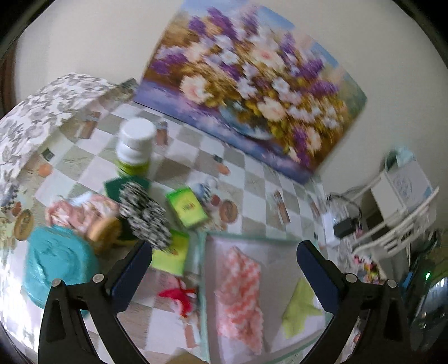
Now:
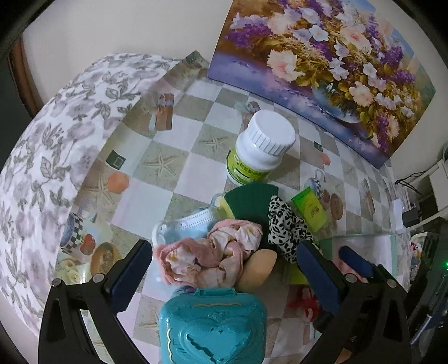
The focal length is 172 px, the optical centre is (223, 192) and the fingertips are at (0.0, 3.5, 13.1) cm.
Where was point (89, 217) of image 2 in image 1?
[22, 190]
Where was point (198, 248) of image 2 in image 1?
[68, 207]
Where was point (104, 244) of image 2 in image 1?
[26, 210]
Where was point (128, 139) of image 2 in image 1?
[60, 141]
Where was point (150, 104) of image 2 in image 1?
[81, 118]
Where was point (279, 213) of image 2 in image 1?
[128, 191]
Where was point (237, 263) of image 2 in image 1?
[89, 223]
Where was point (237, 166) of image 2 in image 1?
[117, 162]
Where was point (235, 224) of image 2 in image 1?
[99, 199]
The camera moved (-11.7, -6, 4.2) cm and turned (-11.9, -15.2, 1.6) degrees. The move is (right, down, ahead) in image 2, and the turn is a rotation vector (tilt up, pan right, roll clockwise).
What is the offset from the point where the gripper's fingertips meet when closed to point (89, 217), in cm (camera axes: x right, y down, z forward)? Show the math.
Same point in image 1: (22, 190)
Lens distortion: significant, but it mostly cancels in the depth
Without the rotation = (22, 190) rotated by (11.9, 15.2, -1.6) degrees = (103, 162)
Disparity in y = 162 - 217 = -55 px
Pixels from centre = 162 - 192 = -30 px
Depth = (focal length * move down - pixels from centre * move ahead) / disparity = (172 * (-6) - (-30) * 4.2) / (-55) = (-1032 - (-126)) / (-55) = -906 / (-55) = 16.5 cm
Right of the camera ~ -16.7 cm
Down from the camera ~ 3.1 cm
Offset = (right, down, depth) - fingertips = (-16.7, 3.1, 16.5) - (0.0, 3.5, 13.1) = (-16.7, -0.4, 3.4) cm
Between the fingers? no
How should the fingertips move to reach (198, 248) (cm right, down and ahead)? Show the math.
Same point in image 1: (68, 207)
Lens distortion: too large to triangulate
Estimated depth ~ 14.2 cm
Right of the camera ~ -2.1 cm
Down from the camera ~ 4.8 cm
Offset = (right, down, depth) - fingertips = (-2.1, 4.8, 14.2) - (0.0, 3.5, 13.1) = (-2.1, 1.3, 1.1) cm
Between the fingers? maybe
